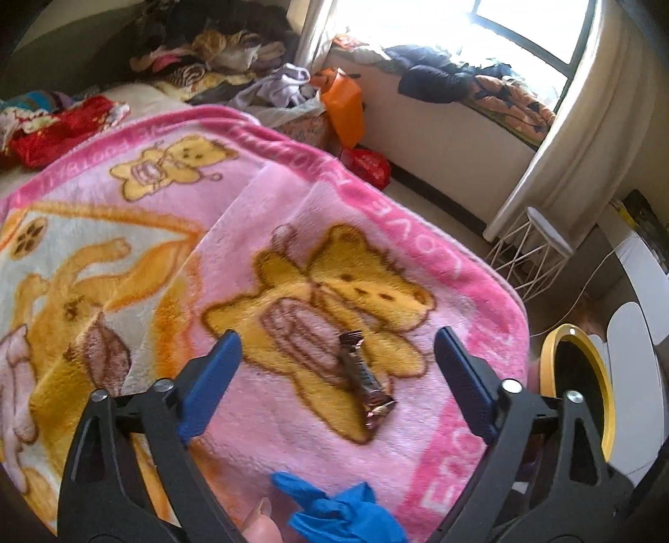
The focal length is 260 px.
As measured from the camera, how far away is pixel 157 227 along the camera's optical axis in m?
0.237

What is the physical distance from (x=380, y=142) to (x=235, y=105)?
2.928 feet

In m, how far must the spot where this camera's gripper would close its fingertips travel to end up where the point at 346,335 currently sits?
0.081

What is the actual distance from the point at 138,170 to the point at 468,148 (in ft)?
4.766

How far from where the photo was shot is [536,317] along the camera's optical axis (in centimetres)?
105.7

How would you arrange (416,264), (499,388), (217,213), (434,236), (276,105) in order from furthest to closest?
1. (276,105)
2. (434,236)
3. (416,264)
4. (217,213)
5. (499,388)

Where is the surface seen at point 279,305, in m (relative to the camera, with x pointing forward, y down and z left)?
(0.219, 0.035, 0.048)

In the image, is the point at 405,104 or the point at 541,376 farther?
the point at 405,104

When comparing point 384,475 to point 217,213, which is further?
point 217,213

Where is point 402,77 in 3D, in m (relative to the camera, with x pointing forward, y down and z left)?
(1.135, -1.071, -0.383)

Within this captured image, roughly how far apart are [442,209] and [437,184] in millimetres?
160

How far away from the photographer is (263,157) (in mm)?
386

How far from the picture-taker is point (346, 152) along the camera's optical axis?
1347 millimetres

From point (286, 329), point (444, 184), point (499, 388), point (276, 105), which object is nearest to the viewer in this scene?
point (499, 388)

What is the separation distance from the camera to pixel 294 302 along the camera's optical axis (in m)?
0.226

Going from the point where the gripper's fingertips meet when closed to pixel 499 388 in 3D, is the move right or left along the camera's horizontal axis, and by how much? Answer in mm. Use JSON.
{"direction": "right", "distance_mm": 54}

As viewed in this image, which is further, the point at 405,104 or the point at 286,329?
the point at 405,104

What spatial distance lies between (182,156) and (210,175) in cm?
9.7

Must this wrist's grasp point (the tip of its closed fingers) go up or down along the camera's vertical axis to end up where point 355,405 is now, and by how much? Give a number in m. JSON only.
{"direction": "down", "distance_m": 0.073}

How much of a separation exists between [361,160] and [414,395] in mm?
1349

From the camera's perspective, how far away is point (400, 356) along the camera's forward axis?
0.219 m

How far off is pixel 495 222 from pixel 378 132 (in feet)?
2.899

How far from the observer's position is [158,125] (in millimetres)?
407

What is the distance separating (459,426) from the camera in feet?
0.587

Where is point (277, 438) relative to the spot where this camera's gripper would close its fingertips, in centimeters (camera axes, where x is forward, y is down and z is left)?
(1.1, 8.1, 3.8)

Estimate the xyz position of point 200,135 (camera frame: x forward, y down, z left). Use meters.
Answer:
(0.404, -0.253, 0.261)

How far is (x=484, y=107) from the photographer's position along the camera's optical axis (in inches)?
38.68
